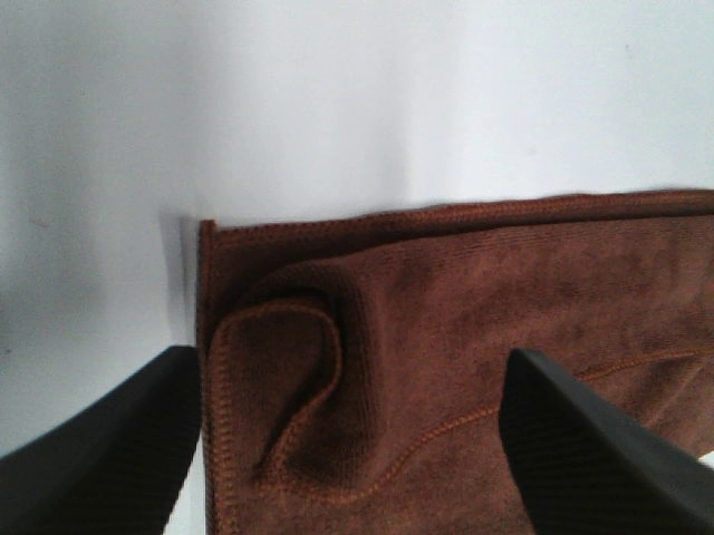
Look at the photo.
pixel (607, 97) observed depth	22.2 cm.
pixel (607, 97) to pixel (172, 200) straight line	17.4 cm.
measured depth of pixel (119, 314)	14.4 cm.
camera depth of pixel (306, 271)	16.4 cm.
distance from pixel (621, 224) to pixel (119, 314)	19.9 cm.
